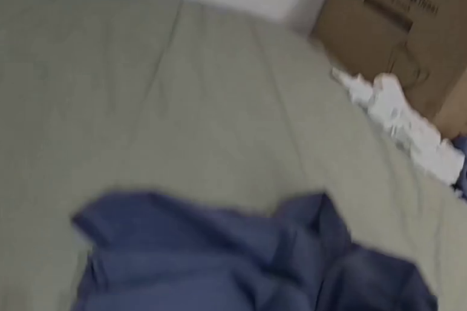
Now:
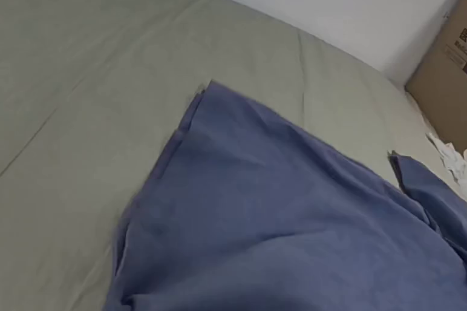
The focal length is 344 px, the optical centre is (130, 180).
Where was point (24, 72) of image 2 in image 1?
out of view
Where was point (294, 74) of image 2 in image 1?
[160, 39]
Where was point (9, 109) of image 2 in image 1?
out of view
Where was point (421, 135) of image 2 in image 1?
[323, 74]
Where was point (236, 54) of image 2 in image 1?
[93, 33]
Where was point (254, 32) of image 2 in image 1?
[125, 9]
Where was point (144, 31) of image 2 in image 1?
out of view
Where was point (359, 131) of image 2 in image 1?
[229, 80]
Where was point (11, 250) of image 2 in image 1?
out of view
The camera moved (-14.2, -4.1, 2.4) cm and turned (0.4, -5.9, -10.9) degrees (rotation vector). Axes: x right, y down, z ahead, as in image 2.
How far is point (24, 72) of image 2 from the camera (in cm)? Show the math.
Same point in image 1: out of view, so can't triangulate
Depth by eye: about 36.6 cm
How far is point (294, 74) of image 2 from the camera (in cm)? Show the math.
Same point in image 1: (160, 39)
Lens distortion: too large to triangulate
Depth by eye: about 58.3 cm
